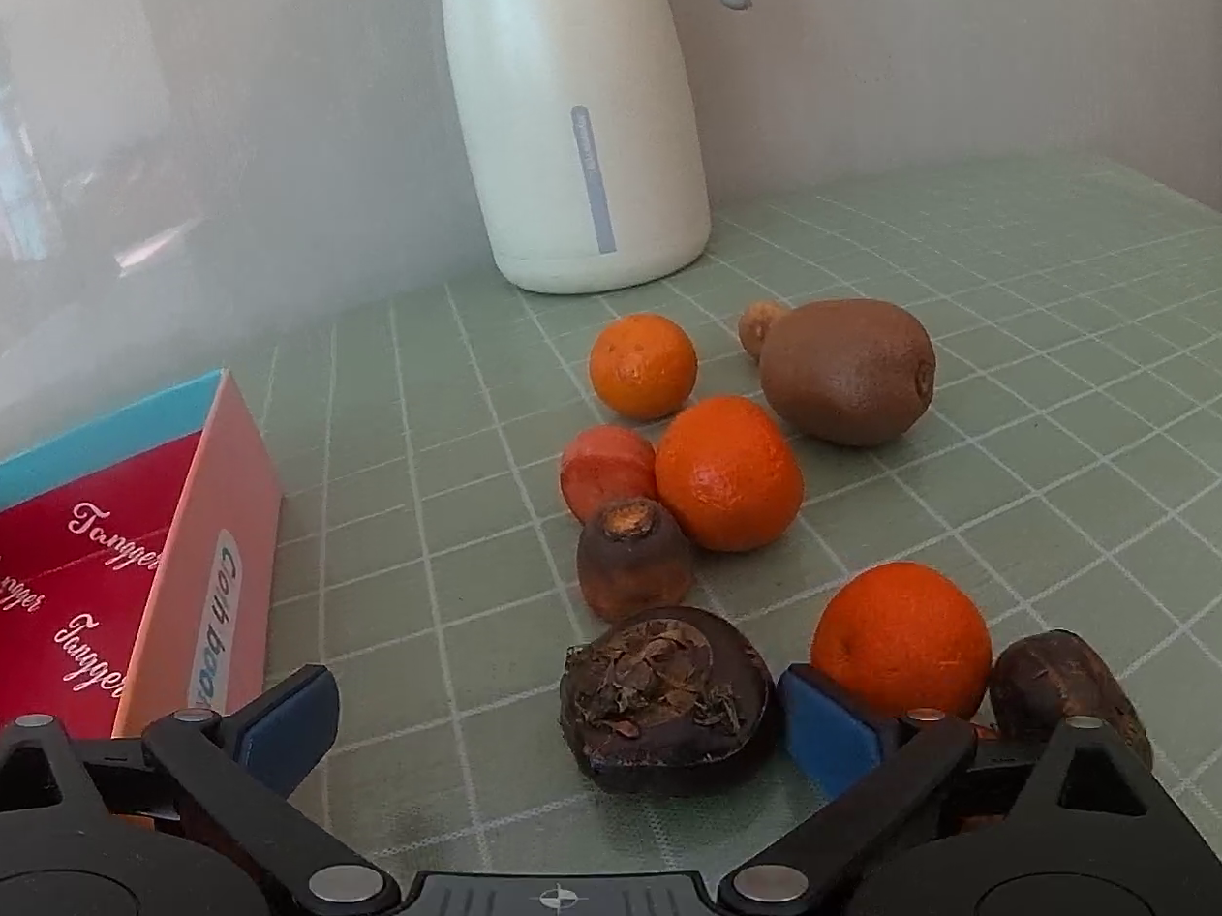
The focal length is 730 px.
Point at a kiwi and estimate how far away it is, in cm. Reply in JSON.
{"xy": [845, 369], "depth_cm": 20.0}
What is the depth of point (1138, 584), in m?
0.148
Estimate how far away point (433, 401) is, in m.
0.309
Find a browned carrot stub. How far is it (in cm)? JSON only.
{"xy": [634, 554], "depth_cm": 17.4}
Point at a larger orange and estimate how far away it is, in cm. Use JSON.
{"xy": [729, 473], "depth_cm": 17.6}
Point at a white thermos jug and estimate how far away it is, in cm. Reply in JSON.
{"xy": [570, 93], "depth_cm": 30.4}
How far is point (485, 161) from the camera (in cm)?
34.1
